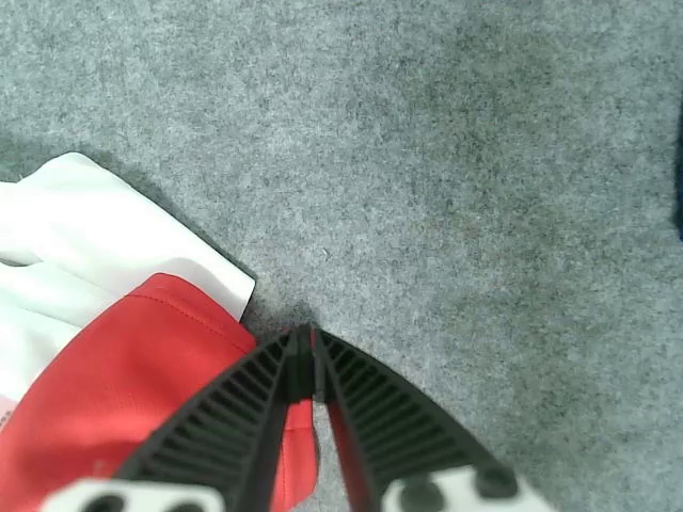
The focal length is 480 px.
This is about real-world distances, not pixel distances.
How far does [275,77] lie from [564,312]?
0.188 meters

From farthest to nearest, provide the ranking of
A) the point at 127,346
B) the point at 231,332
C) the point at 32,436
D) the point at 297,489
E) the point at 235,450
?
the point at 297,489, the point at 231,332, the point at 127,346, the point at 32,436, the point at 235,450

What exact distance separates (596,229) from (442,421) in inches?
7.71

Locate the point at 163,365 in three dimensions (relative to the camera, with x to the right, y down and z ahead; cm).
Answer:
(-7.4, 4.5, 20.2)

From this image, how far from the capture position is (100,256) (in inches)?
8.89

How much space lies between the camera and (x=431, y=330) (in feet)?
0.830

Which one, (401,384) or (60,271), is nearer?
(401,384)

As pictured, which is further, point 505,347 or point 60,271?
point 505,347

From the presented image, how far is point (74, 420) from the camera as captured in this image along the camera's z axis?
7.04 inches

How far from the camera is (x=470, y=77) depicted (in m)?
0.235

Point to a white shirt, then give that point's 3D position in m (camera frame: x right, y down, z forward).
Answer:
(97, 228), at (-0.114, -0.013, 0.227)

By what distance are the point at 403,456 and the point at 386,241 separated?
173 millimetres

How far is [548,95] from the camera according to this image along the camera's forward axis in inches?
9.23

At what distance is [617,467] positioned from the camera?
258 mm

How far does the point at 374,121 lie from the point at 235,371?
0.551ft

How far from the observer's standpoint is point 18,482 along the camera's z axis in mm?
165

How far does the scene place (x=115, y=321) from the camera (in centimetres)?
20.0

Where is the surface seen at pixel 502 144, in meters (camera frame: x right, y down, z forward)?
(0.080, -0.056, 0.238)
